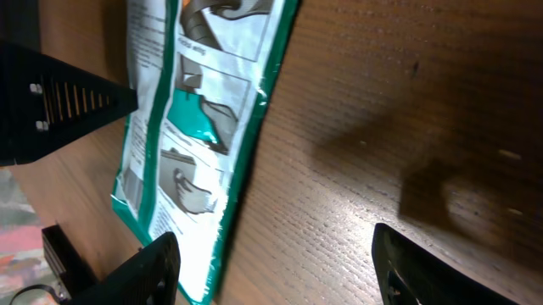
Gripper frame: the packet at (206, 45)'s up/down offset from the tool axis? Answer in a sentence. That's 6.2 centimetres up, gripper frame.
How far to go forward till I'm level with the packet at (206, 45)? Tell me briefly. 9.0 centimetres more.
Is the packet at (206, 45) left or right of the robot hand? Tell me briefly. left
